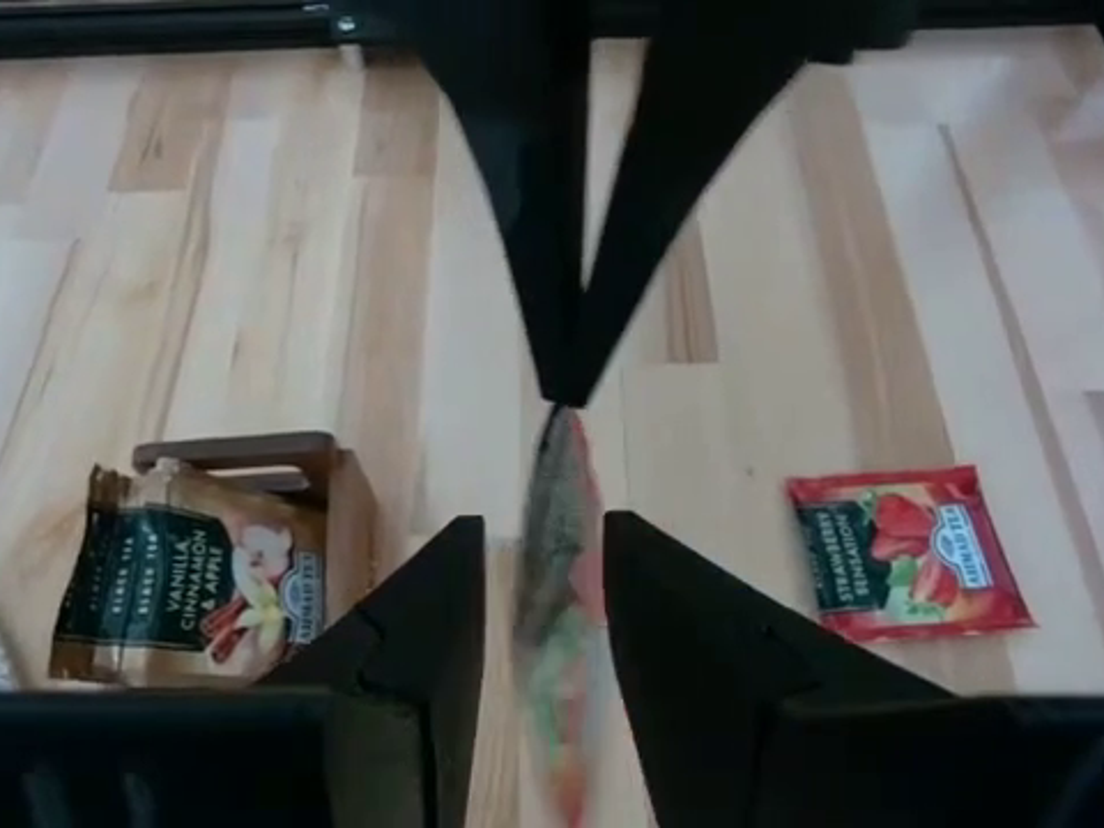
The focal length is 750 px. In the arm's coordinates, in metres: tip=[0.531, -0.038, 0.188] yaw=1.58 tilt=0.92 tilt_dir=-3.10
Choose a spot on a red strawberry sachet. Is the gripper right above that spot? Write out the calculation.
Red strawberry sachet: at (914, 576)
Spot straight below the gripper: (535, 750)
Offset right in the picture ≈ 0.144 m
Offset up in the picture ≈ 0.057 m
Picture right, in the arm's axes = (cos(yaw), sin(yaw)) = (cos(1.58), sin(1.58)) = (-0.009, 1.000)
Picture up, in the arm's axes = (-sin(yaw), cos(yaw)) = (-1.000, -0.009)
Move = offset right * picture right + offset up * picture up = 0.144 * (-0.009, 1.000) + 0.057 * (-1.000, -0.009) = (-0.058, 0.143) m
New position = tip + move = (0.531, -0.038) + (-0.058, 0.143) = (0.473, 0.105) m
Length of the move = sqrt((-0.058)^2 + 0.143^2) = 0.154 m
Lined up (within 0.02 m)? 0.154 >= 0.02, so no
